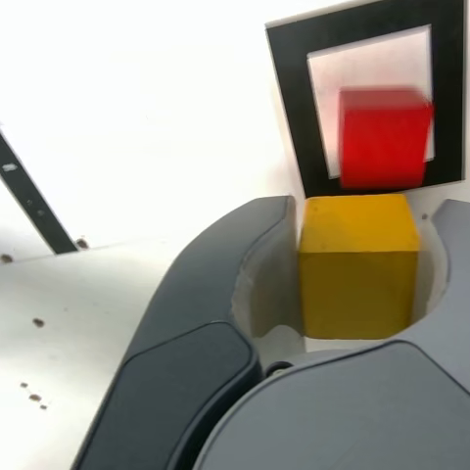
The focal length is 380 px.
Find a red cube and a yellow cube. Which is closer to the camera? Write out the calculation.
Red cube: at (385, 121), depth ≈ 17.5 cm
Yellow cube: at (358, 266), depth ≈ 11.6 cm
Comparison: 11.6 < 17.5
Closer: yellow cube
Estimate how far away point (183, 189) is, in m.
0.243
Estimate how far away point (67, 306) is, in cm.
30.7
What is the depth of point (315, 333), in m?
0.130
